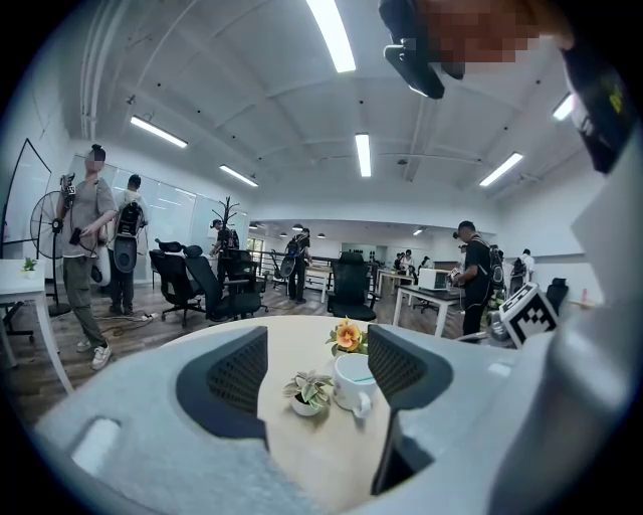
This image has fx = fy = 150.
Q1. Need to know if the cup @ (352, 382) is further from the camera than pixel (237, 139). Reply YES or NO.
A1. NO.

